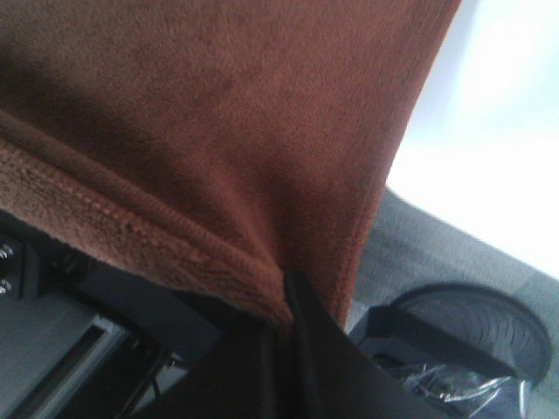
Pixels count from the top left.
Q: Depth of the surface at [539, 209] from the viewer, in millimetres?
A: 204 millimetres
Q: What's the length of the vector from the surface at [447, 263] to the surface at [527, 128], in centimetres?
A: 80.8 centimetres
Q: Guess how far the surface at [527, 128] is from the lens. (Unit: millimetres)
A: 189 millimetres
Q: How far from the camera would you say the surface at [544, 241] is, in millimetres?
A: 211 millimetres
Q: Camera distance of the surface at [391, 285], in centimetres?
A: 100.7 centimetres
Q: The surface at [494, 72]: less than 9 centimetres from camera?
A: nope
